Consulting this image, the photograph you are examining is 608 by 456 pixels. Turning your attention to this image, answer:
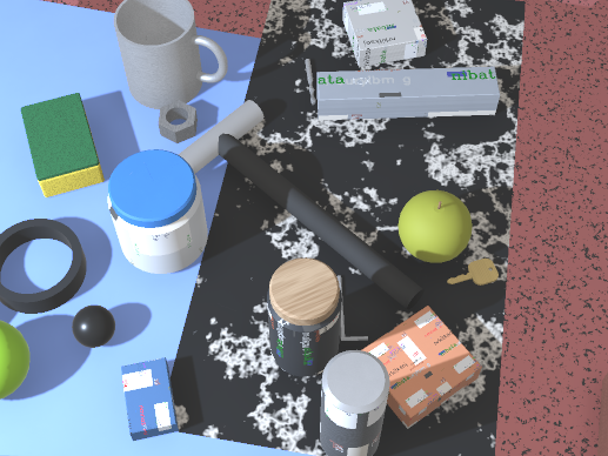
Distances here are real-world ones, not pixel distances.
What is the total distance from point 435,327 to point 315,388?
124 millimetres

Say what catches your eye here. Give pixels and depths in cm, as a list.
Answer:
- jar (304, 316): 79.0 cm
- mug (171, 61): 99.7 cm
- ball (93, 326): 87.8 cm

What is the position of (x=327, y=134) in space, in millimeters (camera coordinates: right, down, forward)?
(26, -102, 1040)

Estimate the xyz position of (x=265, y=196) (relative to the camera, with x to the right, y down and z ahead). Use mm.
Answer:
(-40, -33, 997)

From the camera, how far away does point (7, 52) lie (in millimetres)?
1104

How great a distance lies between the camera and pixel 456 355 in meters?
0.872

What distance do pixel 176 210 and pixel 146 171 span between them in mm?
54

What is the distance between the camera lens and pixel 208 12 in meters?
2.138

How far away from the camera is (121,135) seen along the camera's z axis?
40.93 inches

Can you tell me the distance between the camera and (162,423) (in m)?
0.847

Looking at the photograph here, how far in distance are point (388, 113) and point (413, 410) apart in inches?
13.72

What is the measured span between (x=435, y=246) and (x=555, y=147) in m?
1.114

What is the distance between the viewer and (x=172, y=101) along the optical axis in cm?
104.9

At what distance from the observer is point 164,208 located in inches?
34.31

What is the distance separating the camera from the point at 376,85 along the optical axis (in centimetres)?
103.0
